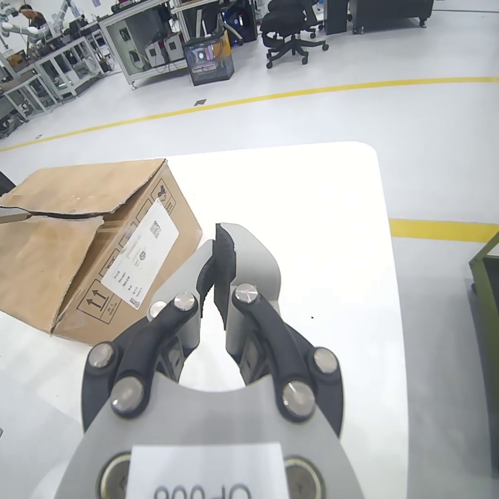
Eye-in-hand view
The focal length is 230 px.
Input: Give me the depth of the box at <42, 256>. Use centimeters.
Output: 25.7
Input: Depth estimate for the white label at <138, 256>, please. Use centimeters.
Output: 28.4
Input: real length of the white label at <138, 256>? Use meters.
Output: 0.125
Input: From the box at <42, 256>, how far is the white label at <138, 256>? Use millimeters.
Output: 104
